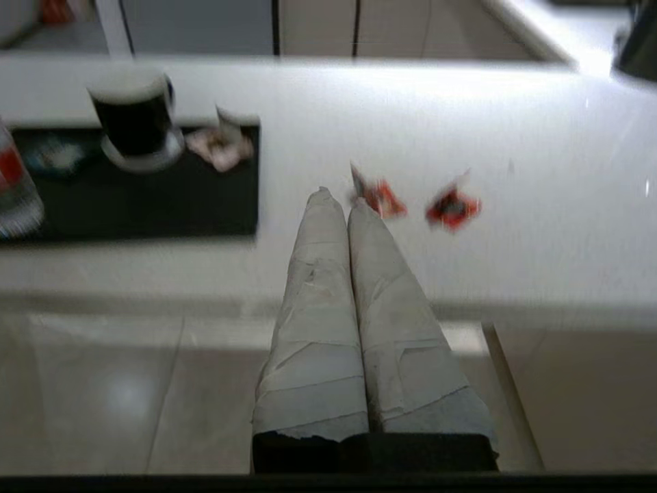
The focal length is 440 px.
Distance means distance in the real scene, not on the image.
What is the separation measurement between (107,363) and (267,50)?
1407 millimetres

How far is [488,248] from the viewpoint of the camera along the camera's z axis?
474mm

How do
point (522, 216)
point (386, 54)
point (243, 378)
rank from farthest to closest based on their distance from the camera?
point (386, 54) > point (243, 378) > point (522, 216)

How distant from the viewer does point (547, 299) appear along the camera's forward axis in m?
0.427

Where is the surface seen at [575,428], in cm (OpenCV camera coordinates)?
(54.4, 40.2, 99.0)

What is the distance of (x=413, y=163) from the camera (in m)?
0.583

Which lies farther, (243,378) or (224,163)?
(243,378)

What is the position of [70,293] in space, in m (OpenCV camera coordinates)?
(-0.242, 0.044, 0.401)

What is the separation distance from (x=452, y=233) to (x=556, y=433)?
0.835 metres

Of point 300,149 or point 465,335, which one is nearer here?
point 300,149

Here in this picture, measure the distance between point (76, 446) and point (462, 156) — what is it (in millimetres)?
1188

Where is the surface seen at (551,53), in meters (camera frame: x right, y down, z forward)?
(0.489, -0.426, 0.986)

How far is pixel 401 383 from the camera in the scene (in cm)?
7.5

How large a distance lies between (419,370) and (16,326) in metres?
1.608

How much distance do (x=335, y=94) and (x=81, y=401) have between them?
1.102 metres

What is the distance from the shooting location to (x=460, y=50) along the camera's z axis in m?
1.578

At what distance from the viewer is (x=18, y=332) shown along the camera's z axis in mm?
1341

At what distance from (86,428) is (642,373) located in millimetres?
1295

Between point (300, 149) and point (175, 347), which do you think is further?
point (175, 347)

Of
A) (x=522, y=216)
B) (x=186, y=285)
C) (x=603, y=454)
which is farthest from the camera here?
(x=603, y=454)

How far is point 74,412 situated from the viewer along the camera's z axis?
1.184m

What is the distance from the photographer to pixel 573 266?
1.514 feet

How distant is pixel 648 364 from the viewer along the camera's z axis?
79.0 cm
